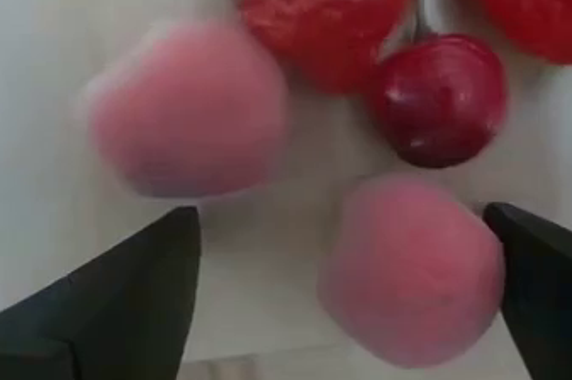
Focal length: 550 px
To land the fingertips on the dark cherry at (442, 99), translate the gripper 0.015 meters right, 0.028 meters up and 0.008 meters back.
